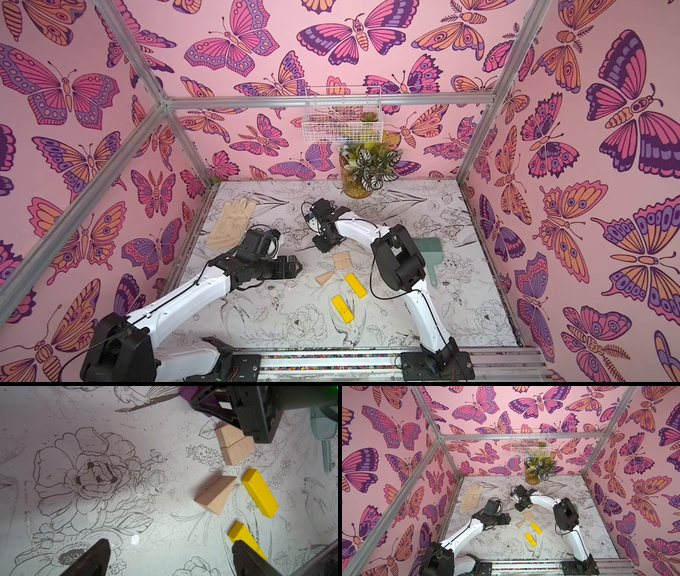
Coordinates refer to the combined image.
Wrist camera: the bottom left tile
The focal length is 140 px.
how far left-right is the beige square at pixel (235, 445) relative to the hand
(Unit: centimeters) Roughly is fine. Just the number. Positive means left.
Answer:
-10
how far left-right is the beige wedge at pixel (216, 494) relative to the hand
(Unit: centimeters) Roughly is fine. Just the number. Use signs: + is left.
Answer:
-6
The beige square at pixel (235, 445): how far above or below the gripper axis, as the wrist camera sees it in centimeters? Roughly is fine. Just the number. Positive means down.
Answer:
-2
